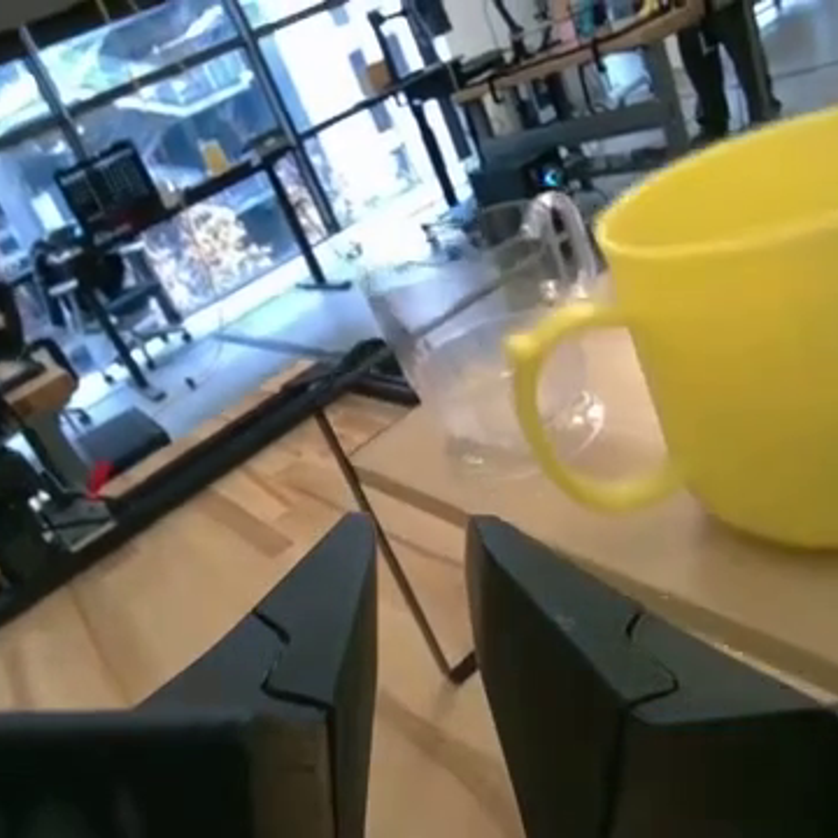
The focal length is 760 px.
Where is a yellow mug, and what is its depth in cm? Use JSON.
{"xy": [836, 329], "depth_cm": 15.1}
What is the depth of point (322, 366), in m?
0.890
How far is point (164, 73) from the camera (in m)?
4.456
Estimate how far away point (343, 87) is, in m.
4.729
